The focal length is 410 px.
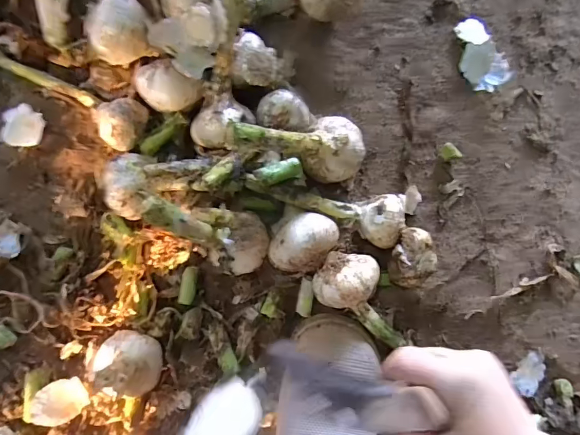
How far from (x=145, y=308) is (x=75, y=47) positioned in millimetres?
241

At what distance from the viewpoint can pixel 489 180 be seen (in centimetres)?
41.2

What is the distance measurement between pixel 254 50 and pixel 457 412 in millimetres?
311

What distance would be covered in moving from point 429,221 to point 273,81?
200 mm

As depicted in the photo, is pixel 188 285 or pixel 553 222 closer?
pixel 188 285

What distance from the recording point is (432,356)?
0.268 metres

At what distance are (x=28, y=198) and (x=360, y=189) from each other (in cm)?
30.6

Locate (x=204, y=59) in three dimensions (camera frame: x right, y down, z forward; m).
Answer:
(-0.071, -0.131, 0.343)

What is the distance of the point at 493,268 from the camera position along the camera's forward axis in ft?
1.329

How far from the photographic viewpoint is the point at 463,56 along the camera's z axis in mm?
404

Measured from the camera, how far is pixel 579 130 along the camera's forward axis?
0.432 metres

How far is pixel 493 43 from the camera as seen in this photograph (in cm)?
40.2

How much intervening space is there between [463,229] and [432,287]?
0.065 m

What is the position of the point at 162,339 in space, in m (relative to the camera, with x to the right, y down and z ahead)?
(-0.115, 0.111, 0.375)

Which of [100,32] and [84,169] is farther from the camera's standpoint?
[84,169]

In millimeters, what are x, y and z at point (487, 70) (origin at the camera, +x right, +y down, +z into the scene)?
(197, -147, 408)

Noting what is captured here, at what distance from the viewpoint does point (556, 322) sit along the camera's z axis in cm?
41.4

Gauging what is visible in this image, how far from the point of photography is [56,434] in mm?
374

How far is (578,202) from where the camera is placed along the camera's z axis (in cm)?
42.3

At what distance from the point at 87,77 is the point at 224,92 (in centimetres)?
13.3
